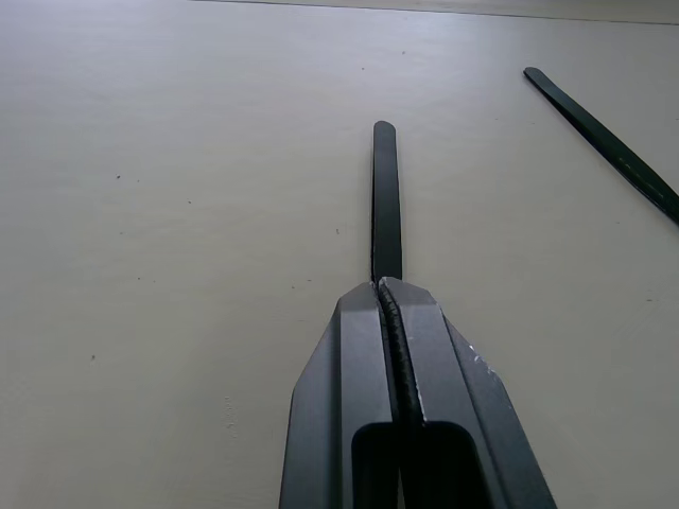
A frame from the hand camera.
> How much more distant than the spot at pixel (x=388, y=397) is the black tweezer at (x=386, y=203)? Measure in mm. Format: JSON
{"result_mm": 62}
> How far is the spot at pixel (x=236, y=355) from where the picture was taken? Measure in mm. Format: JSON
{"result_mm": 90}
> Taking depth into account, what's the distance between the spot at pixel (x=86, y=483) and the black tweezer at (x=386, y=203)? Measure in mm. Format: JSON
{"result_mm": 96}
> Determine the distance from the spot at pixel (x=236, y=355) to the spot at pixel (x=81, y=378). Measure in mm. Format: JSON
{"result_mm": 34}
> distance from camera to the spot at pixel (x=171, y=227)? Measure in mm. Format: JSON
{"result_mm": 117}
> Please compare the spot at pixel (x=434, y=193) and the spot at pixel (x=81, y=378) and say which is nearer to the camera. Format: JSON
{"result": "spot at pixel (x=81, y=378)"}
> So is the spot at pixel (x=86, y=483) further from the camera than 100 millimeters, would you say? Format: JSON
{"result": false}
